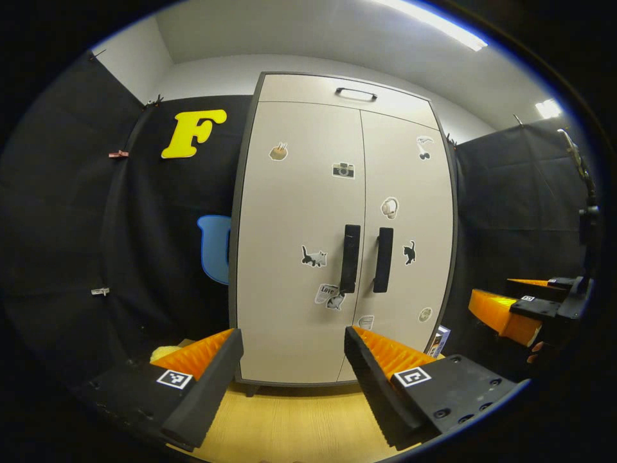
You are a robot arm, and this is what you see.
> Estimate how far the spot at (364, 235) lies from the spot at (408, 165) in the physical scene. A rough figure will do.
approx 223 millimetres
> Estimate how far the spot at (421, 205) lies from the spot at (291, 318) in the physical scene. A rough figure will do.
approx 412 millimetres
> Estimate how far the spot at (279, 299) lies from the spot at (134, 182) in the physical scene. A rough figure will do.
approx 854 millimetres
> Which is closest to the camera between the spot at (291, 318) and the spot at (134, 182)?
The closer one is the spot at (291, 318).
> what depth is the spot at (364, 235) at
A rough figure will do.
415 millimetres from the camera.
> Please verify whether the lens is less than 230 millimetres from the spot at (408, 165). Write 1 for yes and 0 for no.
0
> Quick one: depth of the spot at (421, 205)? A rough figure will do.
It's roughly 428 millimetres from the lens.
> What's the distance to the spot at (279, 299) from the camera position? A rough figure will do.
Maybe 402 millimetres.
